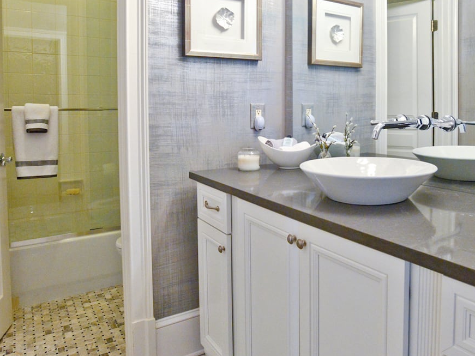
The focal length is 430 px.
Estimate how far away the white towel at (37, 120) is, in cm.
249.6
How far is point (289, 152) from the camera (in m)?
1.841
